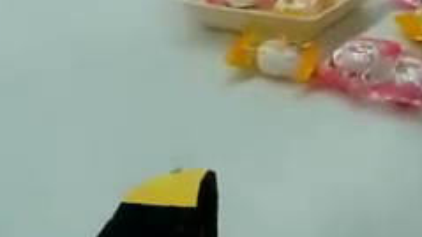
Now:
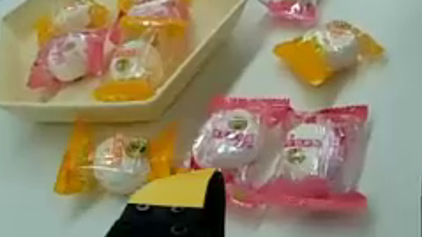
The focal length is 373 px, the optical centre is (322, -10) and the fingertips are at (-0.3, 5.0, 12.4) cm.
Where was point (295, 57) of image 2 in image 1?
[407, 23]
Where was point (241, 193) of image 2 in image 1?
[360, 87]
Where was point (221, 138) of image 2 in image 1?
[354, 52]
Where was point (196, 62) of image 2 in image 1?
[342, 9]
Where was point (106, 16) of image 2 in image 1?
out of view
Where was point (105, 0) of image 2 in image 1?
out of view
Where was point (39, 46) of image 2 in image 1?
out of view
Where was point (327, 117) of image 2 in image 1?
out of view
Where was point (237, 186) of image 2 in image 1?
[358, 82]
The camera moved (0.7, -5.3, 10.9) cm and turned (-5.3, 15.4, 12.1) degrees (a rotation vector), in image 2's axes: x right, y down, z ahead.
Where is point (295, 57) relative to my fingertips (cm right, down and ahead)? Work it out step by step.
Match in image 1: (407, 23)
Lens distortion: small
Without the rotation = (407, 23) rotated by (5.3, -15.4, -12.1) degrees = (307, -20)
Parallax in y = -20 − 57 = -77 px
Pixels from centre = -20 − (-10) = -10 px
Depth = (focal length × move down − pixels from centre × move ahead) ÷ parallax = (373 × (-5.3) − (-10) × 10.9) ÷ (-77) = (-1976.9 − (-109)) ÷ (-77) = -1867.9 ÷ (-77) = 24.3 cm
Right of the camera = (x − centre x) × depth ÷ focal length = (295 − 322) × 24.3 ÷ 373 = -1.8 cm
Down from the camera = (y − centre y) × depth ÷ focal length = (57 − (-10)) × 24.3 ÷ 373 = 4.4 cm
From the fingertips = (right, down, depth) − fingertips = (-1.8, 4.4, 24.3) − (-0.3, 5.0, 12.4) = (-1.5, -0.6, 11.9) cm
Between the fingers? no
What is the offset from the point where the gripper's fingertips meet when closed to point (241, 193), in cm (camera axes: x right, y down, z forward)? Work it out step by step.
Match in image 1: (360, 87)
Lens distortion: too large to triangulate
Depth by eye ≈ 15.6 cm
Right of the camera ≈ -3.9 cm
Down from the camera ≈ 9.7 cm
From the fingertips = (right, down, depth) − fingertips = (-3.9, 9.7, 15.6) − (-0.3, 5.0, 12.4) = (-3.6, 4.7, 3.2) cm
Between the fingers? no
